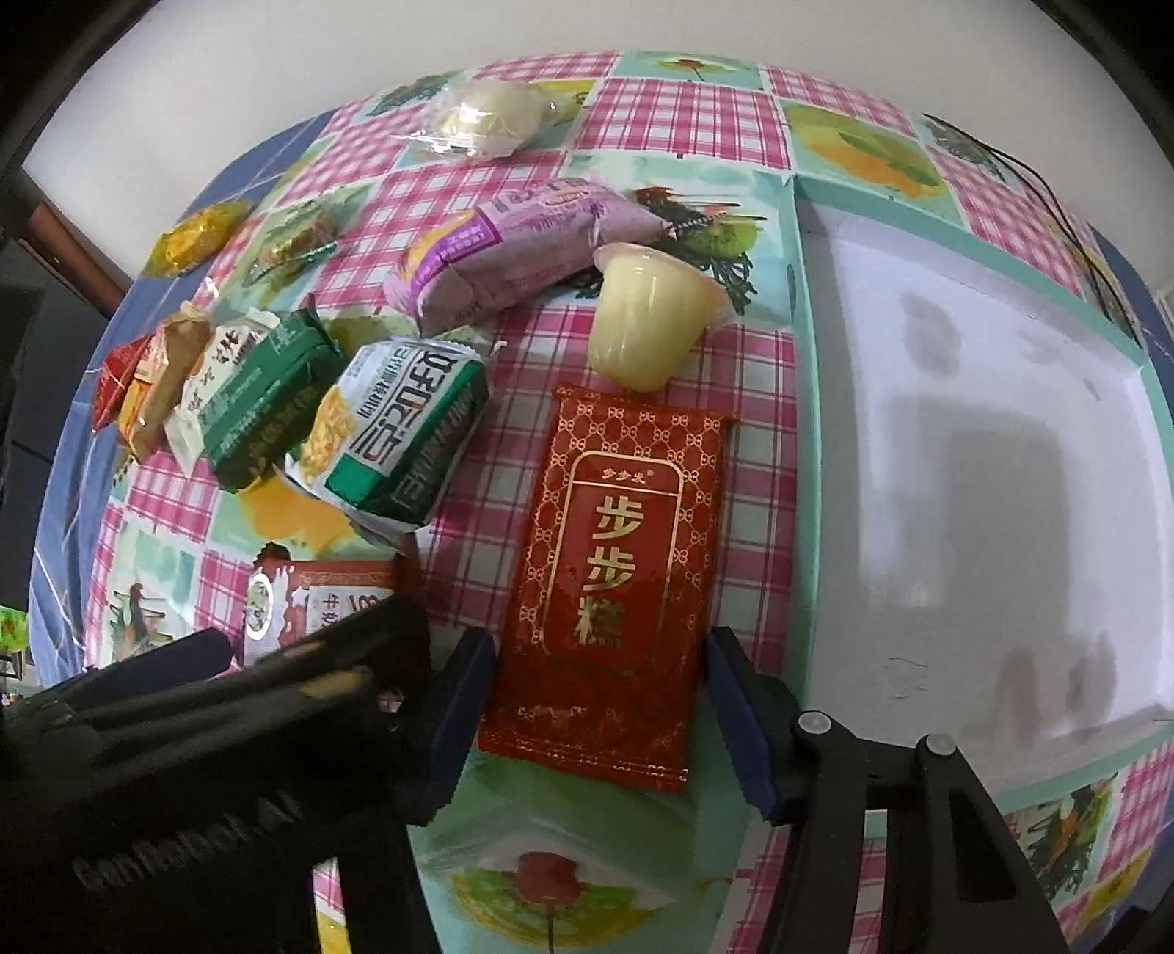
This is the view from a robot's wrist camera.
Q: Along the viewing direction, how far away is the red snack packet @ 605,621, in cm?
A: 11.6
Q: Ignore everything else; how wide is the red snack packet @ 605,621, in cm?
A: 5.2
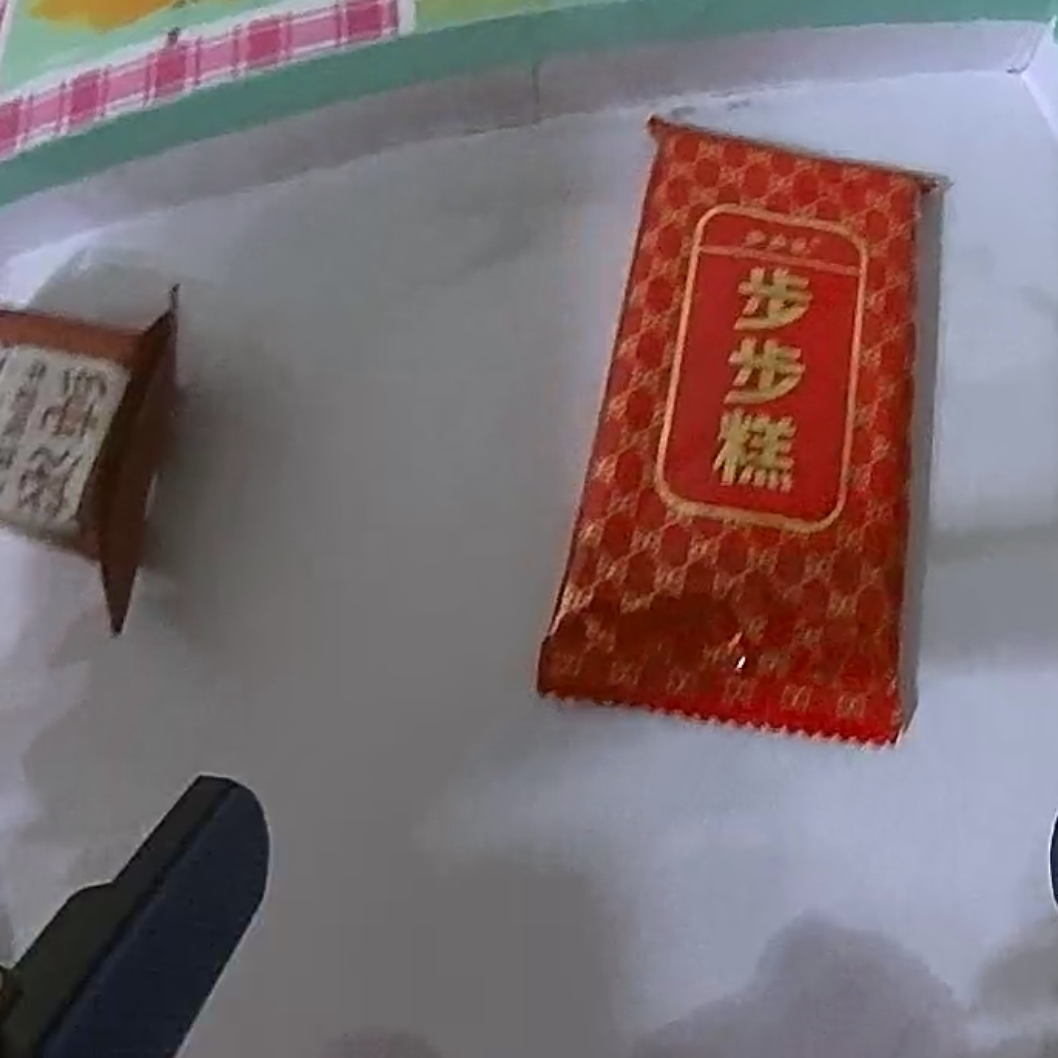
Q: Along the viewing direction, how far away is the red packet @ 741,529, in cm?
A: 15.9
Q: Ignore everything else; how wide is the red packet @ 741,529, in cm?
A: 5.5
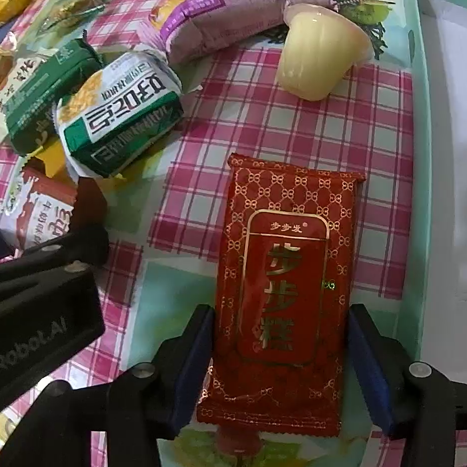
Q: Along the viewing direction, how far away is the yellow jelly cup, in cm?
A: 11.9
